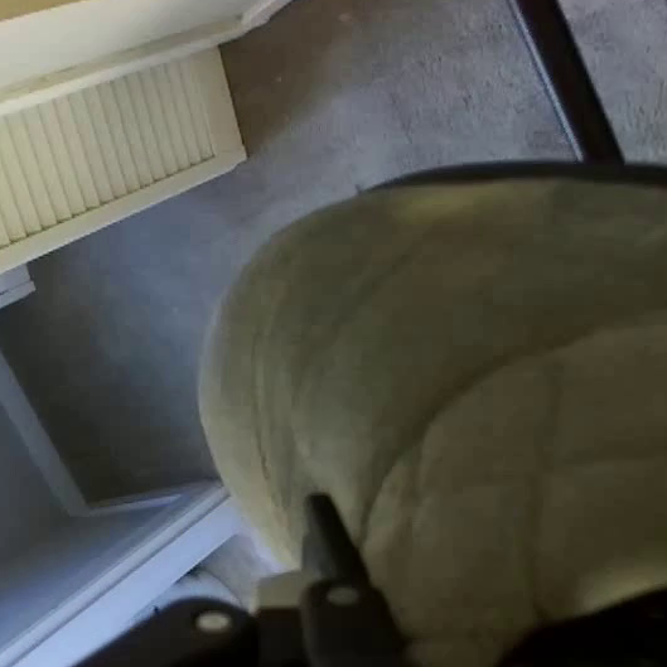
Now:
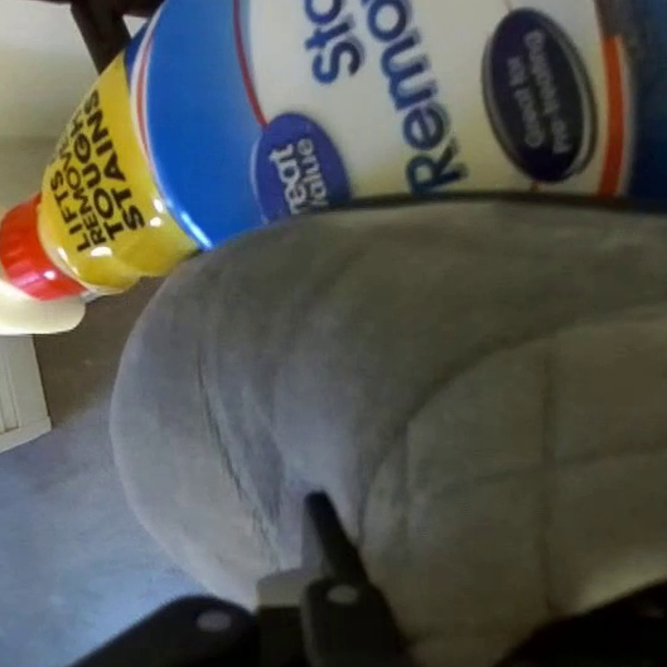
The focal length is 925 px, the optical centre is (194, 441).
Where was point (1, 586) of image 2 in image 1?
[208, 325]
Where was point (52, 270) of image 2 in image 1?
out of view
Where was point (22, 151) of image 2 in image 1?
out of view
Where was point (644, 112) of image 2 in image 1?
out of view
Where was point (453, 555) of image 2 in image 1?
moved
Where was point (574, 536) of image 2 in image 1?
moved
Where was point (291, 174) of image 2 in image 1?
out of view
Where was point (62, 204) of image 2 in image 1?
out of view
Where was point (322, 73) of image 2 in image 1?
out of view
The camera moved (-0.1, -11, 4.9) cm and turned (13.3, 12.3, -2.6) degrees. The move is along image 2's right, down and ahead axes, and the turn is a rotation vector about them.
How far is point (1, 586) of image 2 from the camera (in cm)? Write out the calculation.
Same point in image 1: (208, 325)
Lens distortion: small
With the camera's turn undone = (208, 325) rotated by (-13.3, -12.3, 2.6) degrees = (7, 537)
Disparity in y = 537 - 586 = -49 px
Pixels from centre = 537 - 441 = 96 px
Depth = (focal length * move down - pixels from centre * move ahead) / disparity = (925 * (-11) - 96 * 4.9) / (-49) = (-10175 - 470.4) / (-49) = -10645.4 / (-49) = 217.3 cm
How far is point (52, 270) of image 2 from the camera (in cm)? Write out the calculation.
Same point in image 1: out of view, so can't triangulate
Depth by eye: about 28.0 cm
